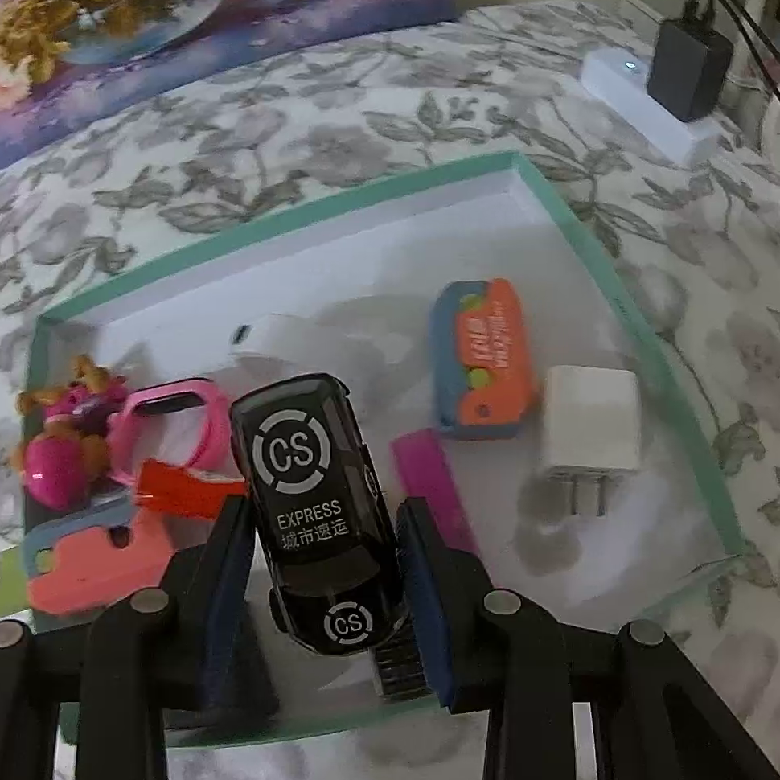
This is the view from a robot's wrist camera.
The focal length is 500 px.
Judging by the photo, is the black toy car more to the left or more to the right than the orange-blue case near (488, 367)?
Left.

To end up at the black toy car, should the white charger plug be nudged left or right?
Left.

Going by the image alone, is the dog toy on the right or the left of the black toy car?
Left.

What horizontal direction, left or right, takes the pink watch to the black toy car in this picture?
Right.

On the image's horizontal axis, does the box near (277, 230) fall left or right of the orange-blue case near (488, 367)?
Left.

